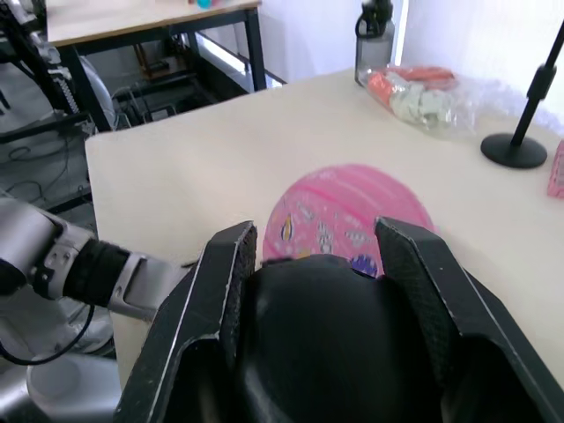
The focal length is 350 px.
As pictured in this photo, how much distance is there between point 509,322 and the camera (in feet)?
0.192

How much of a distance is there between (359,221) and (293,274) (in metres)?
0.240

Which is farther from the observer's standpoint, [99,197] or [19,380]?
[99,197]

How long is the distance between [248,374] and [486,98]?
720 millimetres

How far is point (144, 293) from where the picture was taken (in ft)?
1.046

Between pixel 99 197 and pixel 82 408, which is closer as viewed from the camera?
pixel 82 408

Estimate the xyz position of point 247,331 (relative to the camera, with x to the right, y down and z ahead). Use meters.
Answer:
(-0.007, 0.024, 0.069)

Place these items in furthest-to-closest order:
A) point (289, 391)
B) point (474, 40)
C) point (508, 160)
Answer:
1. point (474, 40)
2. point (508, 160)
3. point (289, 391)

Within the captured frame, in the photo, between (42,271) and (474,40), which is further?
(474,40)

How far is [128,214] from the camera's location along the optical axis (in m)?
0.556

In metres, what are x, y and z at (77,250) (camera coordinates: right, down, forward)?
(-0.190, 0.037, 0.314)

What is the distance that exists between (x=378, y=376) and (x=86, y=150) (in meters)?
0.811

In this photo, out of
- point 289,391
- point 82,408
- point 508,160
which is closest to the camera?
point 289,391

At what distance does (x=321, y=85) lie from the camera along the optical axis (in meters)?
0.865

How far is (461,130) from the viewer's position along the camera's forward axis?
2.102 ft

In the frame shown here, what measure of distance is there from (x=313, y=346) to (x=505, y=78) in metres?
0.856

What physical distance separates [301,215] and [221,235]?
9.93 inches

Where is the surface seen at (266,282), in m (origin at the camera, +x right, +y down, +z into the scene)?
(-0.004, 0.016, 0.078)

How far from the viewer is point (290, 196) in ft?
1.186

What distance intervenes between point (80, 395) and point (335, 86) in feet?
2.597

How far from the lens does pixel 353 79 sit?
2.892 feet

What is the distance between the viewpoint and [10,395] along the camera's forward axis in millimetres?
442

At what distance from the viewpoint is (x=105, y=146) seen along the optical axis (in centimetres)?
73.1
